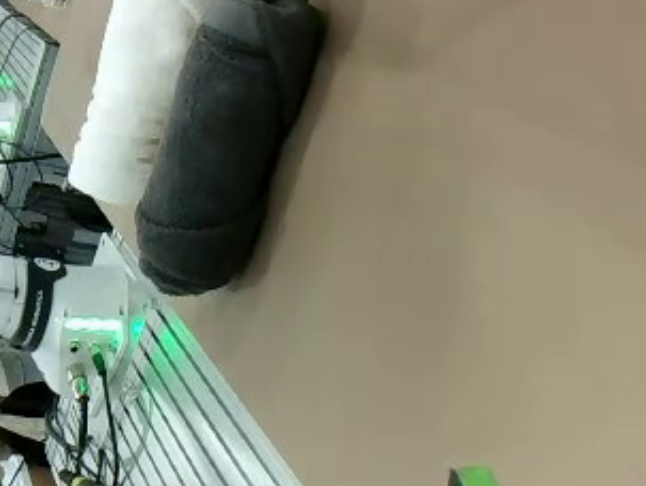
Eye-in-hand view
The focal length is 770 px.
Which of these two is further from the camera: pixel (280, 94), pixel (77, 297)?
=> pixel (77, 297)
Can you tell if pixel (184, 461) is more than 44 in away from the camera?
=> Nope
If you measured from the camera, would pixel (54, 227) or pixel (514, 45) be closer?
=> pixel (514, 45)
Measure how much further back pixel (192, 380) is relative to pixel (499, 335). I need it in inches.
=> 20.2
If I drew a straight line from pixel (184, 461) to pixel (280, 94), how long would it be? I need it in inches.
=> 20.0
